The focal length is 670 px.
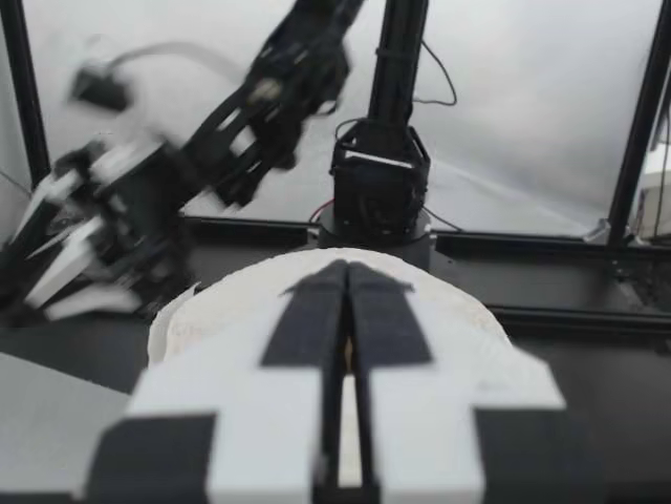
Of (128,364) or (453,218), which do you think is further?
(453,218)

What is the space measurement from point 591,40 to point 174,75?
0.49m

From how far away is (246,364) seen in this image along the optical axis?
73mm

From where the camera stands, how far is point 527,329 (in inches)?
26.68

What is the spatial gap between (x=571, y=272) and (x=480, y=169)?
7.48 inches

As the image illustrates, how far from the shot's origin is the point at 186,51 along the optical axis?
0.79m

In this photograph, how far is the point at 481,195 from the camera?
0.89 metres

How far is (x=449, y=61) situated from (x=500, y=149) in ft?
0.44

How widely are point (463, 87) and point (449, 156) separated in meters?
0.10

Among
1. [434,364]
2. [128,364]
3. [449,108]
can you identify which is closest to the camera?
[434,364]

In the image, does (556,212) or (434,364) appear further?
(556,212)

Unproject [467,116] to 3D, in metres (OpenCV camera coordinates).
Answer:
(0.140, -0.167, 0.850)

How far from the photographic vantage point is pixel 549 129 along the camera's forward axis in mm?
833

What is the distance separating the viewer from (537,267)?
786mm

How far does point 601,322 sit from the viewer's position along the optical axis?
0.69 metres

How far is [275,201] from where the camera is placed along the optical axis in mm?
922

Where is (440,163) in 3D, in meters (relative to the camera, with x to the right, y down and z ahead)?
(0.112, -0.112, 0.890)

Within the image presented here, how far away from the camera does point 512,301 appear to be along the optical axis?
2.375ft

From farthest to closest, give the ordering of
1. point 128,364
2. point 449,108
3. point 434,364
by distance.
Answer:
point 449,108
point 128,364
point 434,364

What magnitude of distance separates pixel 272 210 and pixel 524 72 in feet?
1.24

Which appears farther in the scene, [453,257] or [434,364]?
[453,257]

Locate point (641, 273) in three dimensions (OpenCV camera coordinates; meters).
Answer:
(0.333, 0.031, 0.781)

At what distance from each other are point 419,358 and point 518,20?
2.545 ft
